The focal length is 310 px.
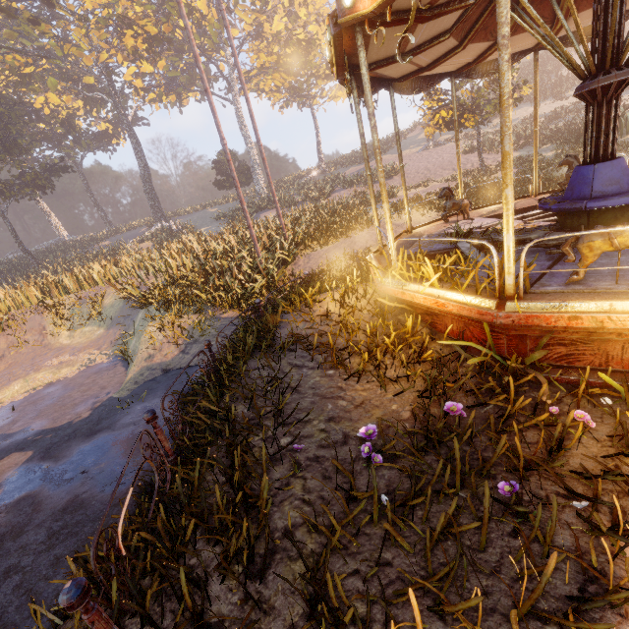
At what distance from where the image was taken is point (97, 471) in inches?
212

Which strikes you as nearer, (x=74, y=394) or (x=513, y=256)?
(x=513, y=256)

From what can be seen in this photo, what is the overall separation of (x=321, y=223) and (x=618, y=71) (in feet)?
35.7

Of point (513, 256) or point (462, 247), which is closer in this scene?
point (513, 256)

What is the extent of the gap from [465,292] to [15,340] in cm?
1663

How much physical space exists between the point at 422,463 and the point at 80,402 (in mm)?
8686

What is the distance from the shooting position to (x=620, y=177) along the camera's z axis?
4.90 metres

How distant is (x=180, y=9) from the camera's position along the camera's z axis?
8641mm

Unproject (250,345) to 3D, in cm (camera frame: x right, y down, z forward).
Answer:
(-116, 56, 567)

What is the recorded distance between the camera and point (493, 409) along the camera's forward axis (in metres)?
3.53

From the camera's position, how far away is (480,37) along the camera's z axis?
593 centimetres

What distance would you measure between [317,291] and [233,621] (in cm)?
641

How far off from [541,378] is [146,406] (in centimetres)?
730

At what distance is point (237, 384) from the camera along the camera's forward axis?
4957 mm

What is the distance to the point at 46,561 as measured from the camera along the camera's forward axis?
3994 millimetres

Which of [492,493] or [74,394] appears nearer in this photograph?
[492,493]

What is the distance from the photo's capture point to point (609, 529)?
6.76 feet

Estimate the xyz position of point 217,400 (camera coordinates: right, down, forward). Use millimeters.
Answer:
(-1614, 1433, 5242)

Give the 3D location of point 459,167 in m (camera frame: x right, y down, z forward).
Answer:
(3.90, -3.95, 8.46)

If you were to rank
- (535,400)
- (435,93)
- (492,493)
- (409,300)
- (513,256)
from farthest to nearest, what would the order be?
(435,93) > (409,300) > (535,400) > (513,256) > (492,493)

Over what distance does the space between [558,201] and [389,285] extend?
3222 millimetres

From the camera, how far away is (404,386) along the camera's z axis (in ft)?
13.9

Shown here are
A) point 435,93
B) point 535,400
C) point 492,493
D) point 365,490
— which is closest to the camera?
point 492,493
